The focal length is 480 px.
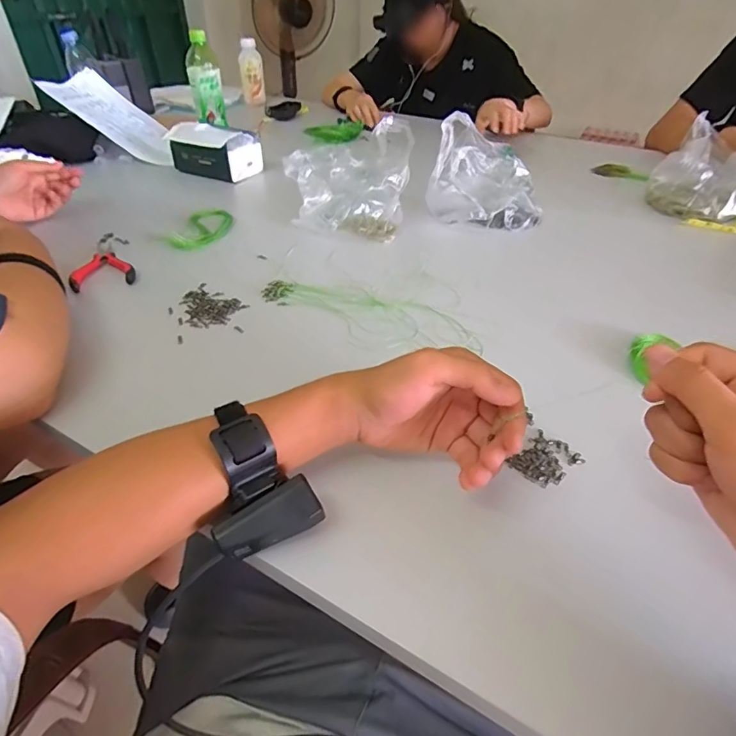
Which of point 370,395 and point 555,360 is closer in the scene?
point 370,395

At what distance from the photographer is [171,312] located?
55.9 cm

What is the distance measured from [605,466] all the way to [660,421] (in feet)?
0.34

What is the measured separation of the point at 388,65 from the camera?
1331mm

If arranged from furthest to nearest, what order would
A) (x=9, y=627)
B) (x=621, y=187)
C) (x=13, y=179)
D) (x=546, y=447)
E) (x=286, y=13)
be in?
1. (x=286, y=13)
2. (x=621, y=187)
3. (x=13, y=179)
4. (x=546, y=447)
5. (x=9, y=627)

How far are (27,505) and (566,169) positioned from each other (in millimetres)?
993

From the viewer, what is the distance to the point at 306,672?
41.2 cm

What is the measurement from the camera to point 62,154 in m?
0.99

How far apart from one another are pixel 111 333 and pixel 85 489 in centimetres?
27.0

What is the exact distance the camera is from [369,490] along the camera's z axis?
0.38m

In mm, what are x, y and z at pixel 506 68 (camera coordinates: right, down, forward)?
(352, -762, 1218)

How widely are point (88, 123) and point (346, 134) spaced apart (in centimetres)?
54.0

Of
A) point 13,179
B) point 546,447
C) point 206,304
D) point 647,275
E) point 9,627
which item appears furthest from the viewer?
point 13,179

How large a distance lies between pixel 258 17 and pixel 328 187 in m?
2.17

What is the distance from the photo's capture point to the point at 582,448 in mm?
400

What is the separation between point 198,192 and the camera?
0.97 m

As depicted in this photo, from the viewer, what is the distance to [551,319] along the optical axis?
56.4 cm

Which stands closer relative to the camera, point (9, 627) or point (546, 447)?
point (9, 627)

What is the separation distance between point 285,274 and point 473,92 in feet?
3.26

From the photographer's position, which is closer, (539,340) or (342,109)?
(539,340)

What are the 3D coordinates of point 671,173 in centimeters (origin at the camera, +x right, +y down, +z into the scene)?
(48.9, -31.4, 77.2)

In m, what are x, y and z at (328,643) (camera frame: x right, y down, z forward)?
(-0.036, 0.249, 0.432)

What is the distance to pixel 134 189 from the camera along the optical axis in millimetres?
873
